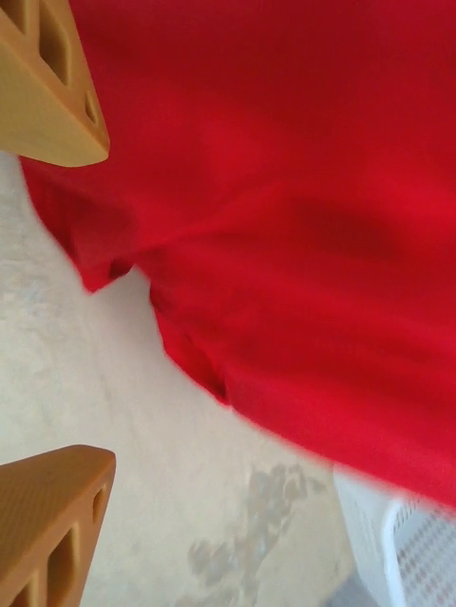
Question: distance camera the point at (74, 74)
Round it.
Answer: Around 7 cm

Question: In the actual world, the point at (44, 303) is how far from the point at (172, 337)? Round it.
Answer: Around 10 cm

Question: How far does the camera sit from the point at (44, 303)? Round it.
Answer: Around 25 cm

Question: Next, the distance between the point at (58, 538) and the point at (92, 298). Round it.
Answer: Around 22 cm

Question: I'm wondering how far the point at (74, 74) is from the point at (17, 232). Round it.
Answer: Around 20 cm

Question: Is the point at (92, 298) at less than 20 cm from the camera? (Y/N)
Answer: N

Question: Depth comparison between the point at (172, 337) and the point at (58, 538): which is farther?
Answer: The point at (172, 337)

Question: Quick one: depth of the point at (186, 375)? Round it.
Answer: Around 32 cm

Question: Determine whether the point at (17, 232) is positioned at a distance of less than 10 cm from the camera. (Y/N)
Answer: N

